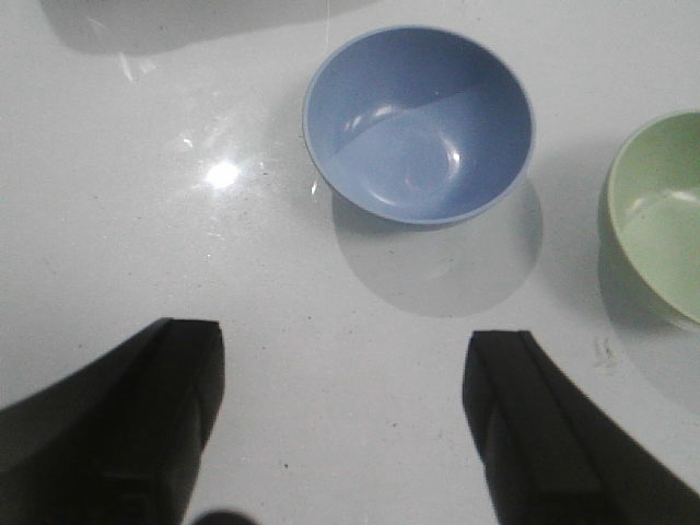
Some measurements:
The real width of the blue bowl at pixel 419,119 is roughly 0.133 metres.
